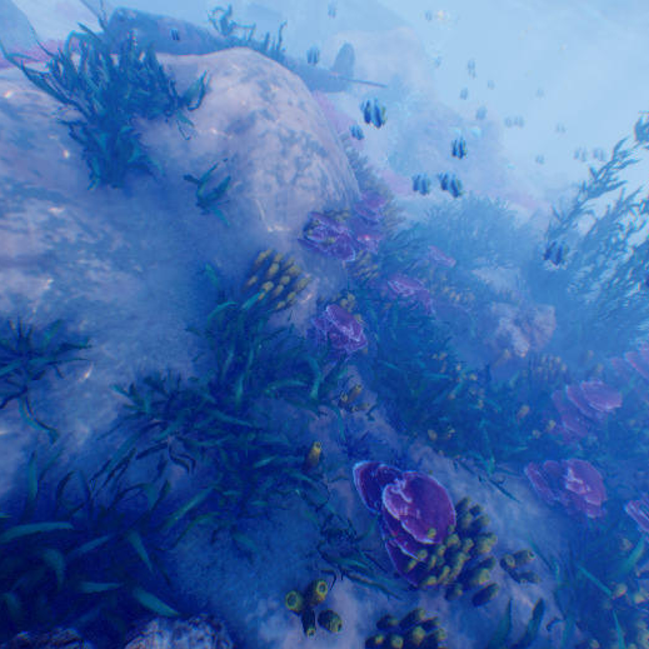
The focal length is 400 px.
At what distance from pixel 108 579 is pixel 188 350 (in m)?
3.13

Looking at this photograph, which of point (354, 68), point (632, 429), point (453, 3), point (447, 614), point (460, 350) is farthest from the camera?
point (453, 3)

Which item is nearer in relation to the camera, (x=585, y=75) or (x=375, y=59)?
(x=375, y=59)

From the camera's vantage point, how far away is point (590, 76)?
6938cm

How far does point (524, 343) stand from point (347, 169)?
6358mm

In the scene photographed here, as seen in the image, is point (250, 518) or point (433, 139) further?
point (433, 139)

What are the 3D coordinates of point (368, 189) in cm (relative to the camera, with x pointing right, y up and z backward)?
(132, 400, -1174)

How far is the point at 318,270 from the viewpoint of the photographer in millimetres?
9106

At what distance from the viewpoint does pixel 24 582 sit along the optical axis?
3.61m

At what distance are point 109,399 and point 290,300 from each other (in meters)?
3.33

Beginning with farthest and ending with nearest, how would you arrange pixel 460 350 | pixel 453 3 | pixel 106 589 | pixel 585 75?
1. pixel 585 75
2. pixel 453 3
3. pixel 460 350
4. pixel 106 589

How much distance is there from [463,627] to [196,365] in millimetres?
5191

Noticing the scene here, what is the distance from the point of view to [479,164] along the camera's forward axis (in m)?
23.7

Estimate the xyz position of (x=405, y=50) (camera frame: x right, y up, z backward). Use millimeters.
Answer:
(5537, 18513, -26643)

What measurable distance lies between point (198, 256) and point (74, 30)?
19.5 metres

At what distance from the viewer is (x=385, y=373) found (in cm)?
777

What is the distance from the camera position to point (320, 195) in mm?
9068

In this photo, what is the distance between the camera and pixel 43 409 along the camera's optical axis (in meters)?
5.23

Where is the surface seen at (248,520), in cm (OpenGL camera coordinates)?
(-98, -255, -526)

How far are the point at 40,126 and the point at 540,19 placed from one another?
2232 inches

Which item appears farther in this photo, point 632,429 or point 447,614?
point 632,429

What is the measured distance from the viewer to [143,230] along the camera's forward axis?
282 inches

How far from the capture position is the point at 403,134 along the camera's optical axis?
2267 centimetres
